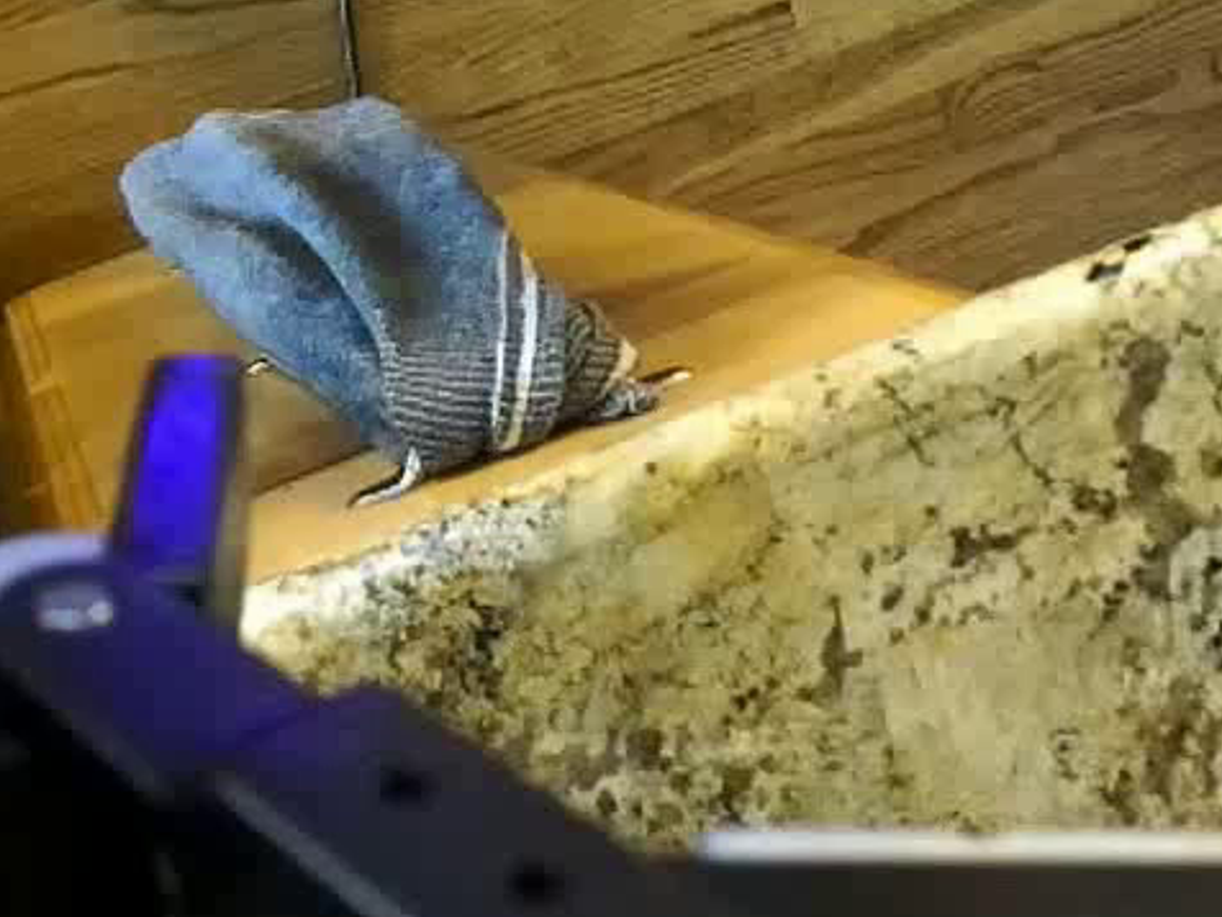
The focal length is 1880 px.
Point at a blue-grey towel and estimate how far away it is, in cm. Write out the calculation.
Location: (314, 209)
Opposite edges: (293, 378), (483, 194)
Apparent size = sqrt((483 - 293)^2 + (378 - 194)^2) = 264 px
Physical size ≈ 10.6 cm
Depth = focal length * physical size / apparent size = 1880 * 10.6 / 264 = 75.5 cm
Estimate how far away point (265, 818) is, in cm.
8.9
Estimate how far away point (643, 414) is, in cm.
64.3
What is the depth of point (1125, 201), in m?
1.672
